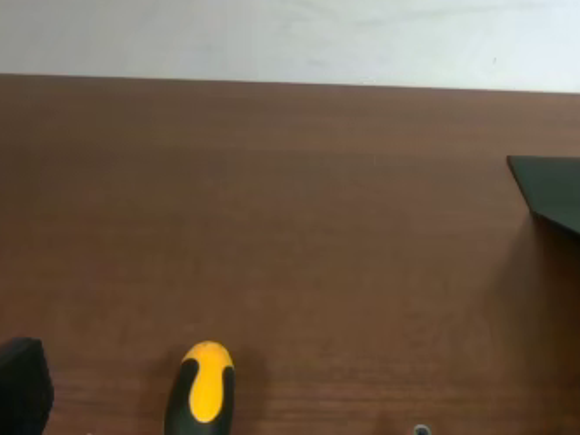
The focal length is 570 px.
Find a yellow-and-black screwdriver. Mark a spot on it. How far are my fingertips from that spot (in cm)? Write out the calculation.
Where the fingertips would meet: at (316, 364), depth: about 9.5 cm
Yellow-and-black screwdriver: at (201, 399), depth: about 24.8 cm
Forward = object depth - fingertip depth = 24.8 - 9.5 = 15.3 cm
Right of the fingertips: about -5.2 cm
Down from the fingertips: about 7.0 cm
Total distance = sqrt(forward^2 + right^2 + down^2) = sqrt(15.3^2 + (-5.2)^2 + 7.0^2) = 17.6 cm
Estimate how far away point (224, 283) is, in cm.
35.5
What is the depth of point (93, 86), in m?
0.613
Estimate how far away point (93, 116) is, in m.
0.552
